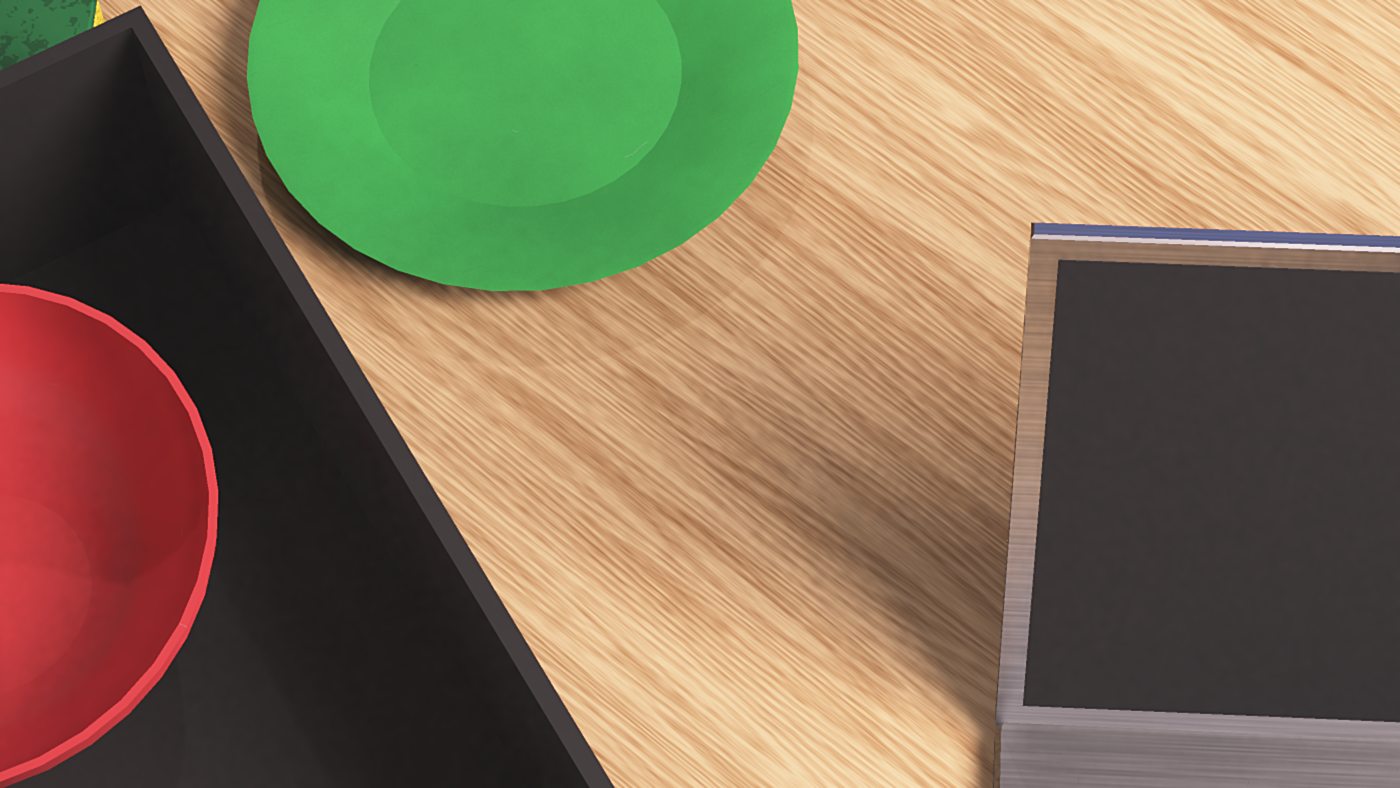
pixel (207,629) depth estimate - 1.3 metres
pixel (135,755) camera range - 1.3 metres
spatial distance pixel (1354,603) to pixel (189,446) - 0.4 metres
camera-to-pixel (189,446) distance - 1.2 metres
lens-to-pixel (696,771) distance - 1.3 metres
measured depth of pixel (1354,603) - 1.2 metres
